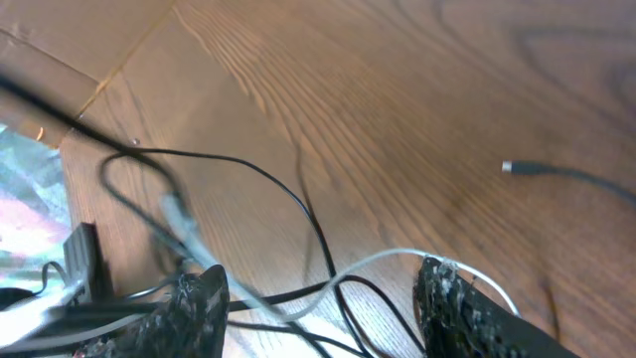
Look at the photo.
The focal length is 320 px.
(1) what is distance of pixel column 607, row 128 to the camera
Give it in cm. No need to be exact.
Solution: 26 centimetres
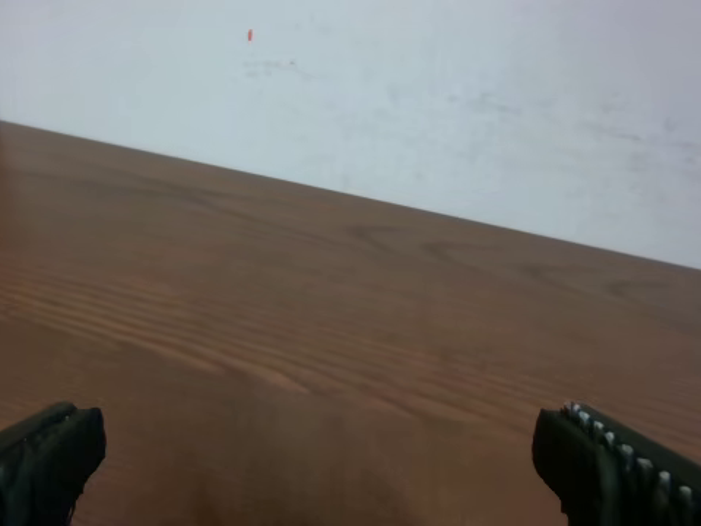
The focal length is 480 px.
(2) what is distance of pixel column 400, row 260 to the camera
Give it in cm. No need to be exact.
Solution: 50 centimetres
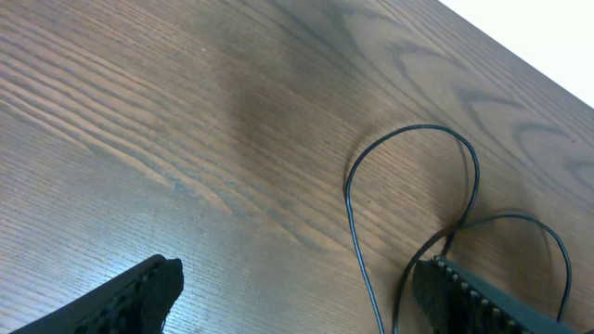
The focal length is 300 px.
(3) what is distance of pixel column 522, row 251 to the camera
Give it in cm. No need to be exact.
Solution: 38 centimetres
